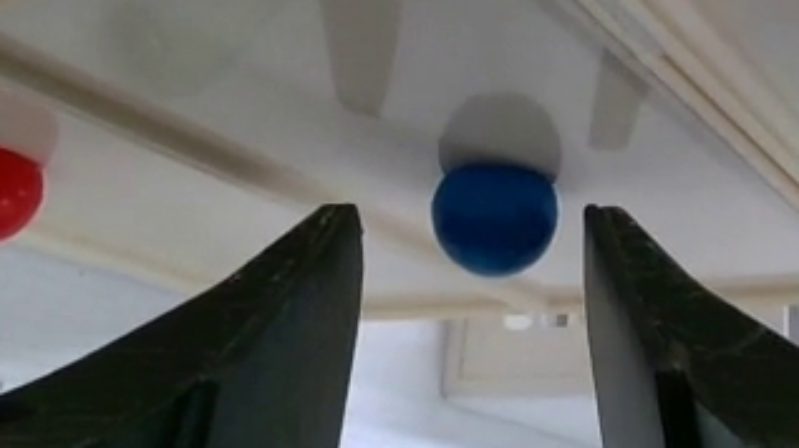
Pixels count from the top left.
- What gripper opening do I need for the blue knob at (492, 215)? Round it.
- 2 cm
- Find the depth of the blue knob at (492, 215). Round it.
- 15 cm
